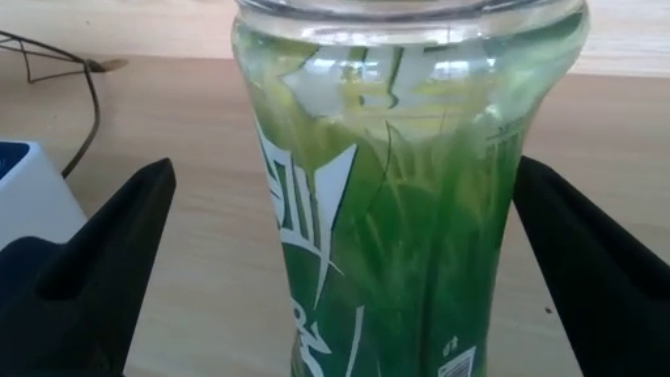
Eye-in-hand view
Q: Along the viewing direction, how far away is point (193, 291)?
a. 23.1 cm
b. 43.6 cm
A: a. 23.1 cm
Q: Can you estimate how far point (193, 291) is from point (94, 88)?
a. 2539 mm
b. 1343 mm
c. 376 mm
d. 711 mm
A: c. 376 mm
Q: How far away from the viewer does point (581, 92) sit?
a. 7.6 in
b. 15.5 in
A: b. 15.5 in
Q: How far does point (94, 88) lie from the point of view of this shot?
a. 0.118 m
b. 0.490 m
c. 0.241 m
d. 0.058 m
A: b. 0.490 m
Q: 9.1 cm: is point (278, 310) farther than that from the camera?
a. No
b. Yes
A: b. Yes
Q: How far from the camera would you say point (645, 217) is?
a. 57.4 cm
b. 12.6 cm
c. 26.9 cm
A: c. 26.9 cm
